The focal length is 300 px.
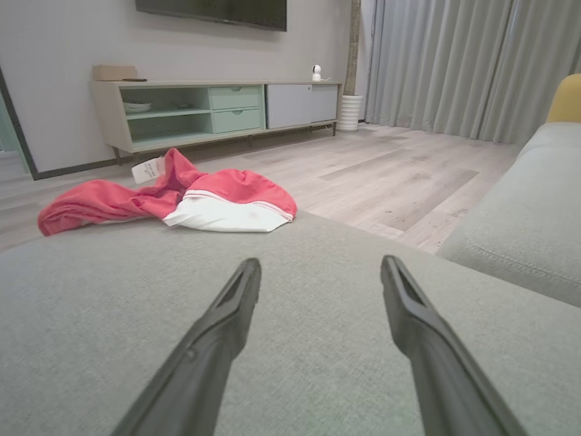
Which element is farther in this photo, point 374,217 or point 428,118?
point 428,118

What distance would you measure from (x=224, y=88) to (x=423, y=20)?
2.535 m

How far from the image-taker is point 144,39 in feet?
6.579

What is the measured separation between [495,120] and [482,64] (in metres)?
0.581

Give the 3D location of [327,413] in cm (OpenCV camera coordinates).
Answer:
(2.2, 11.8, 16.9)

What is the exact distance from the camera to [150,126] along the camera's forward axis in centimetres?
203.7

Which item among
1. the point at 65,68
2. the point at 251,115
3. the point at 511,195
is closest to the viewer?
the point at 511,195

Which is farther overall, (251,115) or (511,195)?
(251,115)

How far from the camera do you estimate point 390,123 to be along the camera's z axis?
3854 millimetres

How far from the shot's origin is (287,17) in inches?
106.45

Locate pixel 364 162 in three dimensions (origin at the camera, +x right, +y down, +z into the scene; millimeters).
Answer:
(540, -405, 2183)

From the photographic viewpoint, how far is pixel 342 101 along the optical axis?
3201 mm

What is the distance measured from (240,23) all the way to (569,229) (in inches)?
99.30

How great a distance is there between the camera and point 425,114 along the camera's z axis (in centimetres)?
349.7

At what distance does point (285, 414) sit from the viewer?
0.171 m

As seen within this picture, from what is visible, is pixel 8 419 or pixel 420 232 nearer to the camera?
pixel 8 419

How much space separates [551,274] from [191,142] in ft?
6.655

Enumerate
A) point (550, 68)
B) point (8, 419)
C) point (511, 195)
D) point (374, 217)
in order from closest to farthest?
point (8, 419)
point (511, 195)
point (374, 217)
point (550, 68)

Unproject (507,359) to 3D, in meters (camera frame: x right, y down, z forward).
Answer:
(0.159, 0.103, 0.195)

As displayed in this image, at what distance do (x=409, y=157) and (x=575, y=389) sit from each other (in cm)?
240.5

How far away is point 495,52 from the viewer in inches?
112.11

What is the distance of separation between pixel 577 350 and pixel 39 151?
2.331 meters

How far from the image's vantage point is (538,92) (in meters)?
2.684
